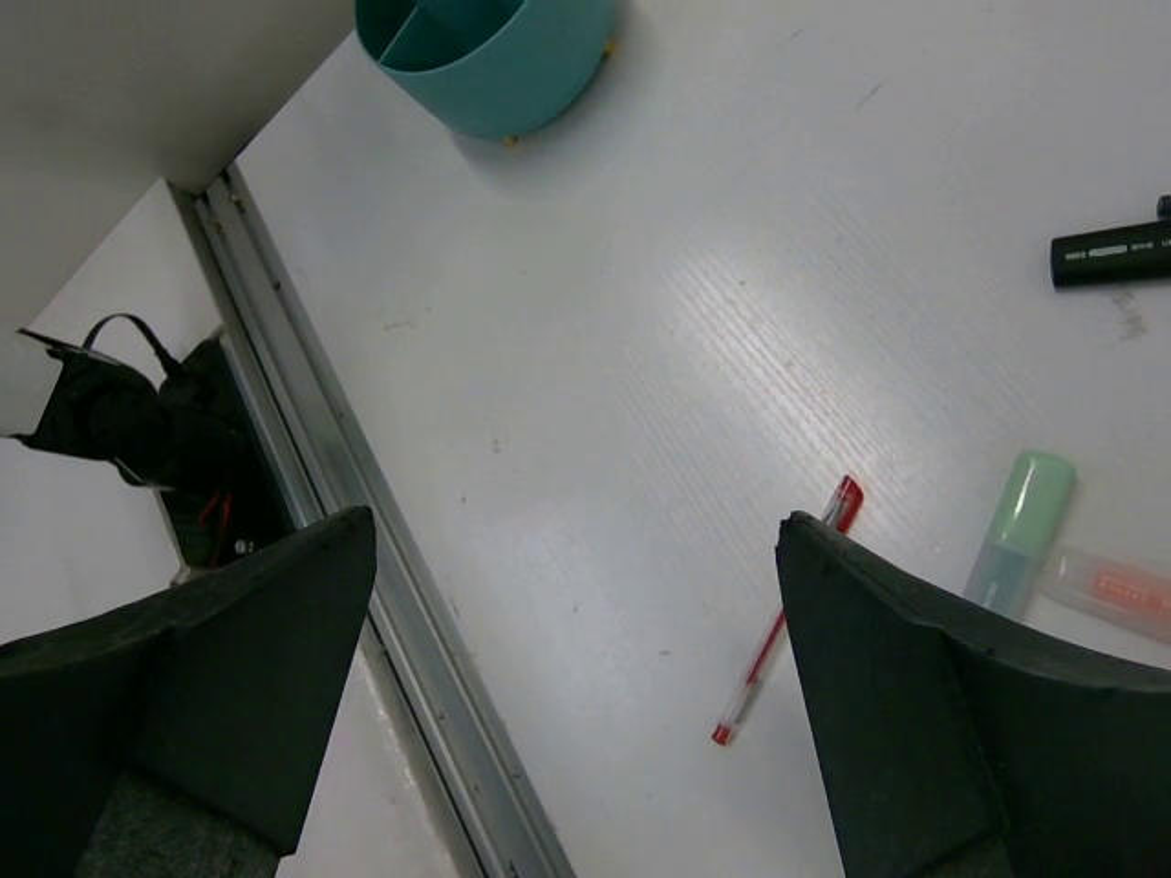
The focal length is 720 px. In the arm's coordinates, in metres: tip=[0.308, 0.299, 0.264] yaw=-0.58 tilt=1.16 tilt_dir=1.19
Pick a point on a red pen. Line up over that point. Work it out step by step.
Red pen: at (752, 679)
Spot straight below the gripper: (791, 579)
Gap right in the image ≈ -0.022 m
Gap up in the image ≈ -0.049 m
Image right, in the arm's axes = (cos(yaw), sin(yaw)) = (cos(-0.58), sin(-0.58)) = (0.836, -0.548)
Image up, in the arm's axes = (-sin(yaw), cos(yaw)) = (0.548, 0.836)
Move = gap right × image right + gap up × image up = -0.022 × (0.836, -0.548) + (-0.049) × (0.548, 0.836) = (-0.045, -0.029) m
New position = tip + move = (0.308, 0.299) + (-0.045, -0.029) = (0.263, 0.270) m
Length of the move = √((-0.045)² + (-0.029)²) = 0.054 m
Lined up before moving (within 0.02 m)? 0.054 ≥ 0.02, so no
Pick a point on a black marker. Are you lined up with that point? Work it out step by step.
Black marker: at (1111, 251)
Spot straight below the gripper: (791, 579)
Gap right in the image ≈ 0.155 m
Gap up in the image ≈ 0.142 m
Image right, in the arm's axes = (cos(yaw), sin(yaw)) = (cos(-0.58), sin(-0.58)) = (0.836, -0.548)
Image up, in the arm's axes = (-sin(yaw), cos(yaw)) = (0.548, 0.836)
Move = gap right × image right + gap up × image up = 0.155 × (0.836, -0.548) + 0.142 × (0.548, 0.836) = (0.207, 0.034) m
New position = tip + move = (0.308, 0.299) + (0.207, 0.034) = (0.515, 0.333) m
Length of the move = √(0.207² + 0.034²) = 0.210 m
Lined up (within 0.02 m)? 0.210 ≥ 0.02, so no
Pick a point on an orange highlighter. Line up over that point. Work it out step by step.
Orange highlighter: at (1107, 591)
Spot straight below the gripper: (791, 579)
Gap right in the image ≈ 0.134 m
Gap up in the image ≈ -0.008 m
Image right, in the arm's axes = (cos(yaw), sin(yaw)) = (cos(-0.58), sin(-0.58)) = (0.836, -0.548)
Image up, in the arm's axes = (-sin(yaw), cos(yaw)) = (0.548, 0.836)
Move = gap right × image right + gap up × image up = 0.134 × (0.836, -0.548) + (-0.008) × (0.548, 0.836) = (0.108, -0.080) m
New position = tip + move = (0.308, 0.299) + (0.108, -0.080) = (0.416, 0.219) m
Length of the move = √(0.108² + (-0.080)²) = 0.134 m
Lined up before moving (within 0.02 m)? 0.134 ≥ 0.02, so no
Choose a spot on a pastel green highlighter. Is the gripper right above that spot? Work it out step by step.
Pastel green highlighter: at (1018, 529)
Spot straight below the gripper: (791, 579)
Gap right in the image ≈ 0.102 m
Gap up in the image ≈ 0.019 m
Image right, in the arm's axes = (cos(yaw), sin(yaw)) = (cos(-0.58), sin(-0.58)) = (0.836, -0.548)
Image up, in the arm's axes = (-sin(yaw), cos(yaw)) = (0.548, 0.836)
Move = gap right × image right + gap up × image up = 0.102 × (0.836, -0.548) + 0.019 × (0.548, 0.836) = (0.096, -0.040) m
New position = tip + move = (0.308, 0.299) + (0.096, -0.040) = (0.404, 0.259) m
Length of the move = √(0.096² + (-0.040)²) = 0.104 m
Lined up (within 0.02 m)? 0.104 ≥ 0.02, so no
